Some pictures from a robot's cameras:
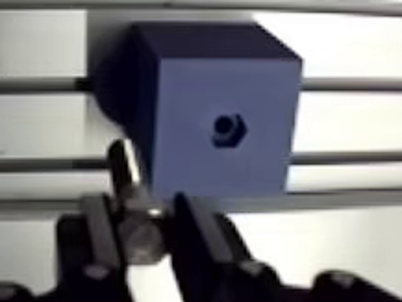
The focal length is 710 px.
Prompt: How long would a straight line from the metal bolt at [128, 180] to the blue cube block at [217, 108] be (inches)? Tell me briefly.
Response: Around 6.3 inches.

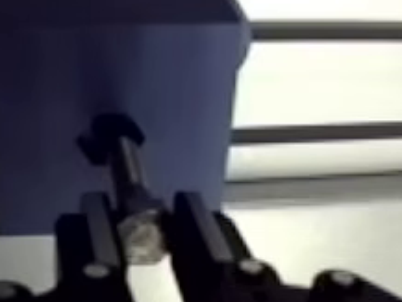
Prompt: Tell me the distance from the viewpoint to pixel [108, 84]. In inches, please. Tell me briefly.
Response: About 7.8 inches from the camera.

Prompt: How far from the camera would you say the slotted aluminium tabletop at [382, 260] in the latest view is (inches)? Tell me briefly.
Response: Looks like 14.1 inches.

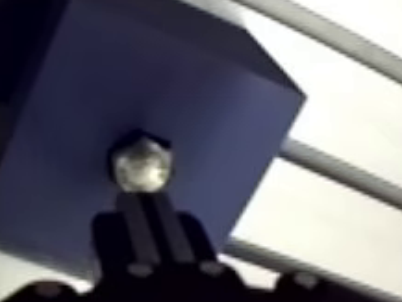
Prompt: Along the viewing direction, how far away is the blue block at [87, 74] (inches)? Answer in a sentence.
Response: The depth is 7.5 inches.

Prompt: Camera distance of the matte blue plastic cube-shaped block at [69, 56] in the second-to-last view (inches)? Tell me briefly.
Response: About 7.5 inches.

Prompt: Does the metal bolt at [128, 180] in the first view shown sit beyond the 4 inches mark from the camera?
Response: Yes.

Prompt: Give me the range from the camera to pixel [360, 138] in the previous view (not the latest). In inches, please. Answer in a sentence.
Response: The camera is 12.8 inches from pixel [360, 138] in the previous view (not the latest).

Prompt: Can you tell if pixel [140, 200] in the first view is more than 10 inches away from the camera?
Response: No.

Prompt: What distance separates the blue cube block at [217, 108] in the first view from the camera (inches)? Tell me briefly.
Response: Somewhere near 13.8 inches.

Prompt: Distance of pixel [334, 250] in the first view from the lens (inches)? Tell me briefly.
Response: 19.1 inches, roughly.

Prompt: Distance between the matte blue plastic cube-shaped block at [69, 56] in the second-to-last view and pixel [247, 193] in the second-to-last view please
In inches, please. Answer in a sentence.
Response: I'd say 5.9 inches.

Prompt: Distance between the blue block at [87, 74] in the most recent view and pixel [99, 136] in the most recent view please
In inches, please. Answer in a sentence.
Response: That's roughly 0.7 inches.

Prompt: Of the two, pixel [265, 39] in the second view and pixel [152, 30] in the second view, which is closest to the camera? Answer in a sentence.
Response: It's pixel [152, 30] in the second view.

